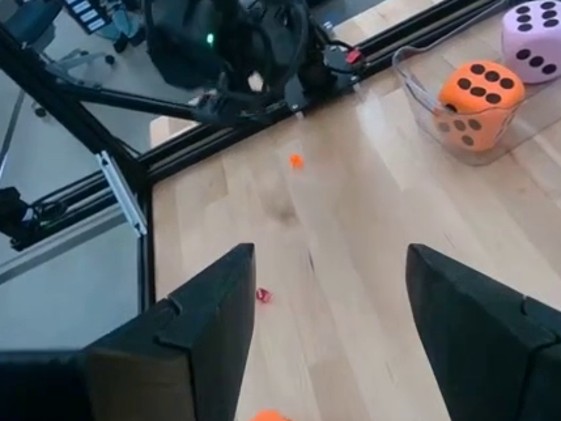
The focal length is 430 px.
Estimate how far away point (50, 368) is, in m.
0.034
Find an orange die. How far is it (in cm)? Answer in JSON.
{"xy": [483, 93], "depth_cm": 49.9}
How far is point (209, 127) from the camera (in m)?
0.761
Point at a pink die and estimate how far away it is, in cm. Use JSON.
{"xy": [538, 24], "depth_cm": 54.0}
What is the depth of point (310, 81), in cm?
70.8
